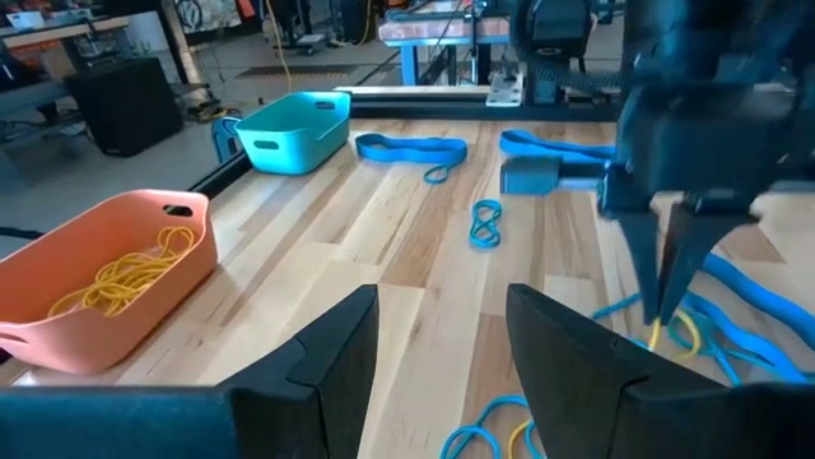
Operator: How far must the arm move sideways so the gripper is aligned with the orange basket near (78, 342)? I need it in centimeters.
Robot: My estimate is 21.1 centimeters to the left.
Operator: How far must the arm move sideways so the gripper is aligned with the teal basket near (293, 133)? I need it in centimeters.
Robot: My estimate is 14.3 centimeters to the left.
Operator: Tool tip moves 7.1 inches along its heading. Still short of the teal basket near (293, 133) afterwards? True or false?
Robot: true
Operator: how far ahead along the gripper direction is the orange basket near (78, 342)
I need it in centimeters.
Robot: Around 11.2 centimeters forward.
